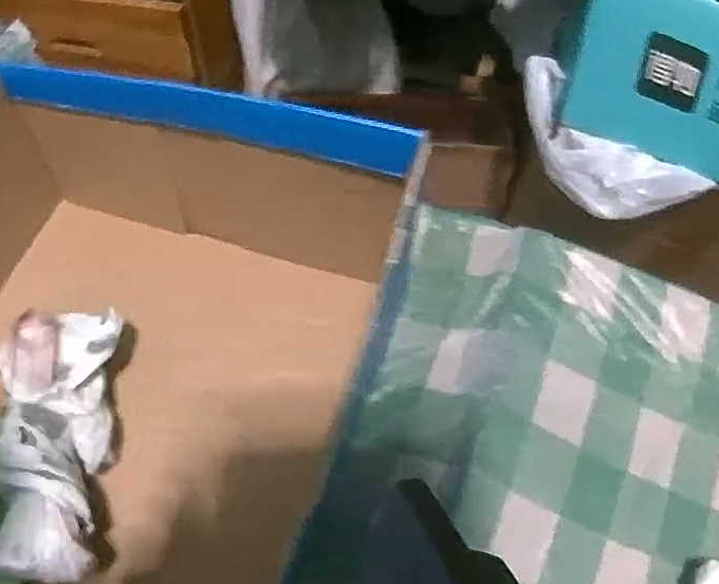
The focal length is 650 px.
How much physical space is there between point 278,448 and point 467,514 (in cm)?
9.2

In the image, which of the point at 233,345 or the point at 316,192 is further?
the point at 233,345

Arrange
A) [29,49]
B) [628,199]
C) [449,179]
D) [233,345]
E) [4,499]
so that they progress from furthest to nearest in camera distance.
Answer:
1. [449,179]
2. [29,49]
3. [628,199]
4. [233,345]
5. [4,499]

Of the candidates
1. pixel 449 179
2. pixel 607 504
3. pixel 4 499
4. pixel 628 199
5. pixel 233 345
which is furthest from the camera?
pixel 449 179

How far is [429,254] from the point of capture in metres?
0.351

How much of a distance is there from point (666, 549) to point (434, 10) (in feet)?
1.471

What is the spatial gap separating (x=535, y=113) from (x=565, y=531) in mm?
335

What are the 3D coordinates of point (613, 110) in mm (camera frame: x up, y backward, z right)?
(136, -465, 202)

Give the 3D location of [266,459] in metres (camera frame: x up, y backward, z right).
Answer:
(-0.077, -0.291, -0.041)

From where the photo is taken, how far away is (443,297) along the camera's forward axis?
336mm

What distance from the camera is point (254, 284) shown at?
13.46 inches

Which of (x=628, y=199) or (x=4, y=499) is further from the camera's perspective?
(x=628, y=199)

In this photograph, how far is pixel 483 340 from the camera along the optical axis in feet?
1.027

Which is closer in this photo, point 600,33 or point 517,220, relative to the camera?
point 600,33

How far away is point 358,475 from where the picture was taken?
28.7 centimetres

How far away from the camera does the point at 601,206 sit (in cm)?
49.6

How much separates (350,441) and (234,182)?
0.134 meters

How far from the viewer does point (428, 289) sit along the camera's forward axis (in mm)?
341

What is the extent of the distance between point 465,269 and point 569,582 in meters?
0.164

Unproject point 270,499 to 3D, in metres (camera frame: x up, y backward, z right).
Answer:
(-0.093, -0.280, -0.038)

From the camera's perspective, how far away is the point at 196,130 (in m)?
0.284

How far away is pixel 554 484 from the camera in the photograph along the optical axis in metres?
0.284

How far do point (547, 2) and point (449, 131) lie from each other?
210mm
